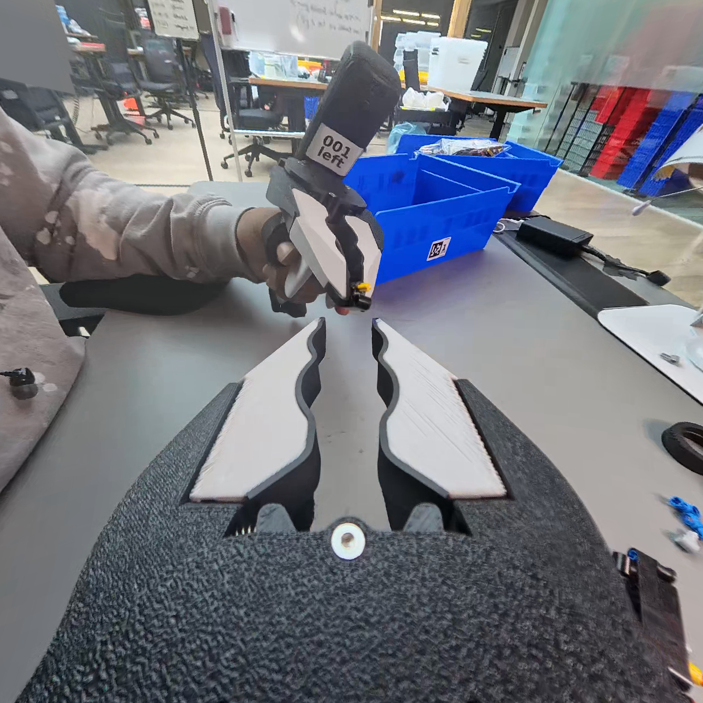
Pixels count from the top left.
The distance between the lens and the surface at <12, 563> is 16.4 centimeters.
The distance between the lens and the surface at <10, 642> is 14.2 centimeters.
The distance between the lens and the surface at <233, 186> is 65.1 centimeters.
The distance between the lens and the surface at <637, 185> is 364.8 centimeters.
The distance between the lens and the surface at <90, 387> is 25.1 centimeters.
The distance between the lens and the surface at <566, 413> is 26.6 centimeters.
